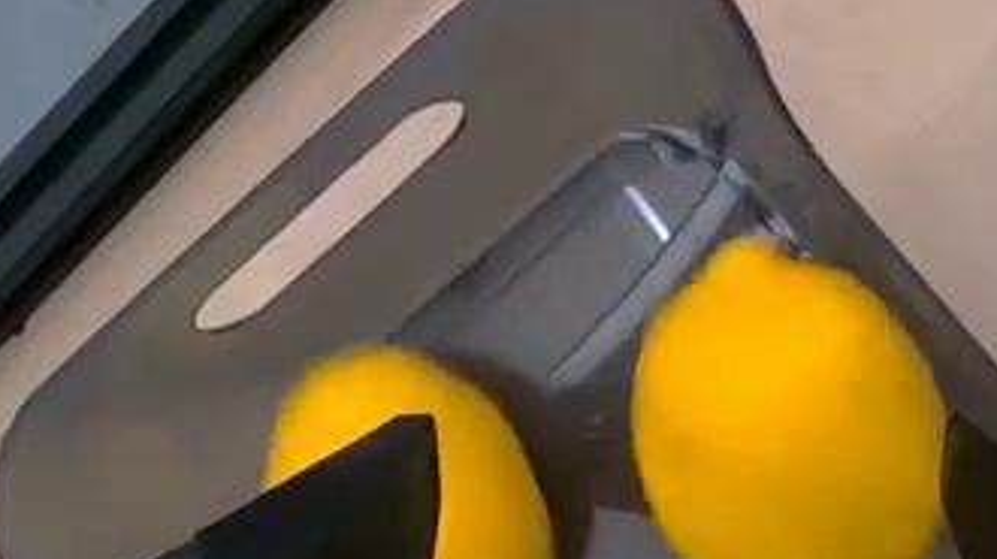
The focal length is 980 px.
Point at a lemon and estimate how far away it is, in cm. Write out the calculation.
Position in the image: (787, 406)
Opposite edges: (676, 551), (900, 327)
Span in the image = sqrt((900 - 676)^2 + (551 - 327)^2) = 317 px
Real span ≈ 5.2 cm
Depth = focal length * real span / span in the image = 980 * 5.2 / 317 = 16.1 cm
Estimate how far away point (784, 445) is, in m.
0.151
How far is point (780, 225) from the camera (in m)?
0.210
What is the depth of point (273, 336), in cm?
22.7
